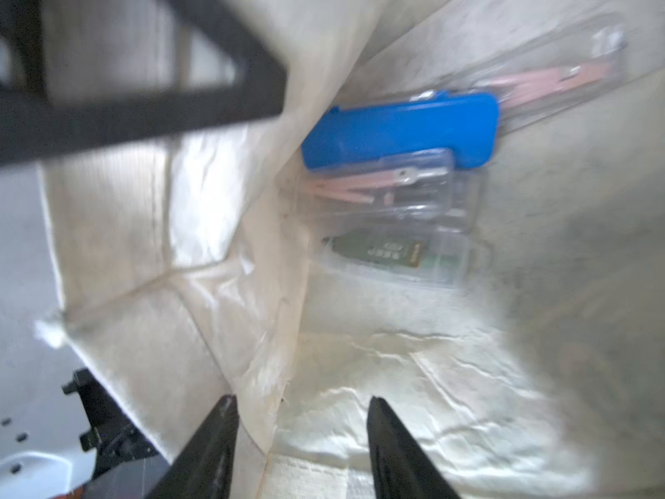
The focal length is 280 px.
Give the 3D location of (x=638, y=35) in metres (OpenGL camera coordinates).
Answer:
(0.197, 0.129, -0.200)

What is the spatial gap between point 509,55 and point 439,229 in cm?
13.0

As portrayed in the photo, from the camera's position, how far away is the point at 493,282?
20.3 centimetres

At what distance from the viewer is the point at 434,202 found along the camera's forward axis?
23.0 cm

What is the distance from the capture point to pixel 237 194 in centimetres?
9.6

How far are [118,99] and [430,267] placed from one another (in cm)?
20.8

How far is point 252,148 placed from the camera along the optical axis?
0.300 ft

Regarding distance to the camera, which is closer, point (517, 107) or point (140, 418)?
point (140, 418)

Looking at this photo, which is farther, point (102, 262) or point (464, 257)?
point (464, 257)

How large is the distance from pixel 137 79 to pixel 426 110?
203mm

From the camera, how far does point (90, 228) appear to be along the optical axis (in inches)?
3.04

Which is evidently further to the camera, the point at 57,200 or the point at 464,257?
the point at 464,257

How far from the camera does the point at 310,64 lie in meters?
0.094

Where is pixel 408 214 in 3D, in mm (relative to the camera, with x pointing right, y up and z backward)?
(62, 27, -238)

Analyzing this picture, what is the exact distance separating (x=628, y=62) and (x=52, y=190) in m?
0.314

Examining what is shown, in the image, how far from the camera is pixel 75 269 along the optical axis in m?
0.075

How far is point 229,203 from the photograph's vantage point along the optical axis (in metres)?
0.096

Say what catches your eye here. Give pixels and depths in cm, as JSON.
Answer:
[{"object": "pink compass", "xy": [387, 194], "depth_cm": 24.5}]
